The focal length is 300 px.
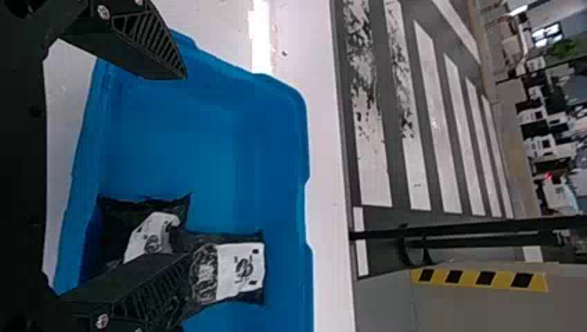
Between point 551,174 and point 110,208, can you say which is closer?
point 110,208

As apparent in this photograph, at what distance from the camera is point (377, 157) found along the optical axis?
2.197 m

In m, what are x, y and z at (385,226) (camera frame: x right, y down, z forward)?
(0.606, 0.428, 2.085)

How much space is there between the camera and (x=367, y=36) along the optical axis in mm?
2502

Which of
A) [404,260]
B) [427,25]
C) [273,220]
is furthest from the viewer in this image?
[427,25]

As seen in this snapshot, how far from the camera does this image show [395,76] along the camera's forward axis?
9.005ft

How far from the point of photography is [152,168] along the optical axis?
0.314 metres

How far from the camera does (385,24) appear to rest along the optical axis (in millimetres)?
2838

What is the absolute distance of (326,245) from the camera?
1.602ft

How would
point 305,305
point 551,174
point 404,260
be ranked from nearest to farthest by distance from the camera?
point 305,305 → point 404,260 → point 551,174

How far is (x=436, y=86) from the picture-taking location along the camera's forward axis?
3573 mm

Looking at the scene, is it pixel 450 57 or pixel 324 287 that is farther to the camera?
pixel 450 57

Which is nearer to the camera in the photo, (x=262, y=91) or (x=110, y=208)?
(x=110, y=208)

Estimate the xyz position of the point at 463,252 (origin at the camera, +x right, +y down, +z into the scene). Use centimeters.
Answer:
(168.3, 89.9, 304.9)

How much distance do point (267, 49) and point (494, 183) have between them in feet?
17.433

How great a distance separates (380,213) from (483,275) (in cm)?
72.5

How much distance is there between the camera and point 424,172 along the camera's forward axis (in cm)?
277.4

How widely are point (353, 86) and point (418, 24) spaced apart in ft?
6.807

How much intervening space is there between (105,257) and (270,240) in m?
0.179

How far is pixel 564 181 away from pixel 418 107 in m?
6.725

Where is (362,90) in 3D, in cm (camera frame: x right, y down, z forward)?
(47.5, -55.2, 223.7)

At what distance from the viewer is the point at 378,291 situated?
6.069 ft

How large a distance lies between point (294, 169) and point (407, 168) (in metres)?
2.345
